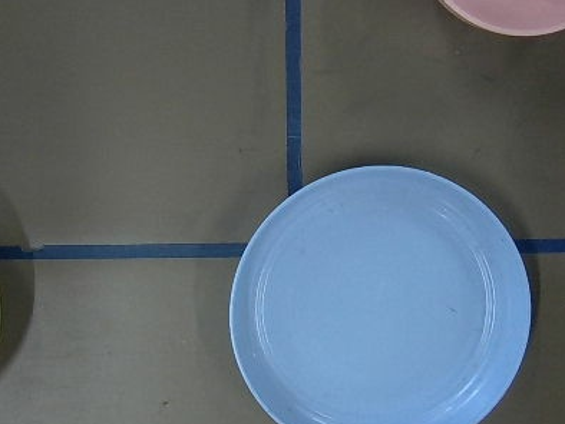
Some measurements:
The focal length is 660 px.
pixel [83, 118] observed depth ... 454 mm
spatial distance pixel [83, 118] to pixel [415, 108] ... 226 mm
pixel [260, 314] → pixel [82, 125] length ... 178 mm
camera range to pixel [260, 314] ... 458 mm
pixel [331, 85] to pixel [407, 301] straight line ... 159 mm
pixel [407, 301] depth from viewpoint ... 462 mm
